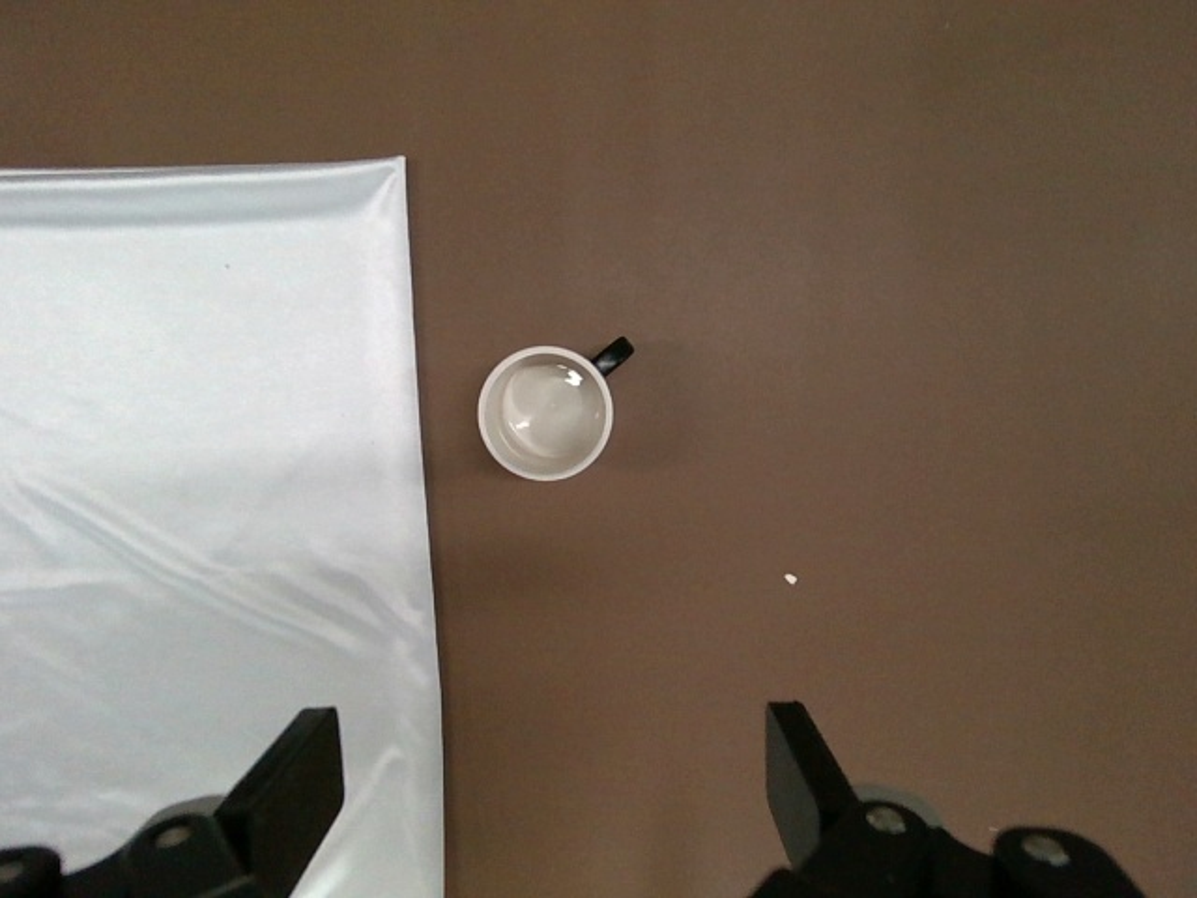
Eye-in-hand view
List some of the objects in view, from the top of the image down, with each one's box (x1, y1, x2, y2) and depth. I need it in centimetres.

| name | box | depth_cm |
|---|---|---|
| white cloth | [0, 159, 443, 898] | 60.5 |
| white mug | [477, 337, 634, 481] | 59.2 |

